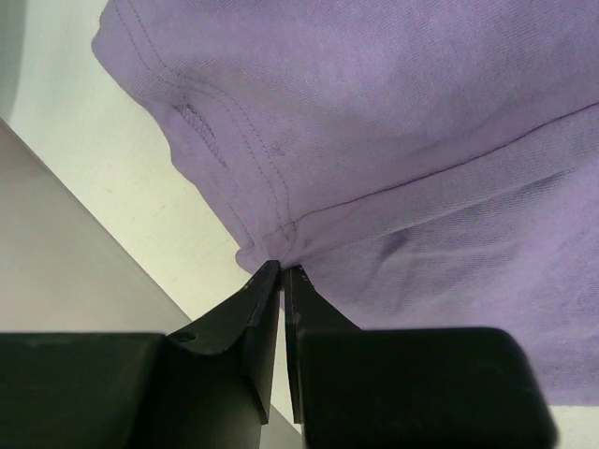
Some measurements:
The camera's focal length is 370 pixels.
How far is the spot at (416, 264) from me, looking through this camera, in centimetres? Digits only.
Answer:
14.3
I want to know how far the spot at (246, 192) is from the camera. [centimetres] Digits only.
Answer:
16.1
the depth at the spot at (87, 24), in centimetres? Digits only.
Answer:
16.2
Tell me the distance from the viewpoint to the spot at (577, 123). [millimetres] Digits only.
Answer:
102
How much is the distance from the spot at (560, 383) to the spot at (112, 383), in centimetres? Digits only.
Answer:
17.5
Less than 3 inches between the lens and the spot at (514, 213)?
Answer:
No
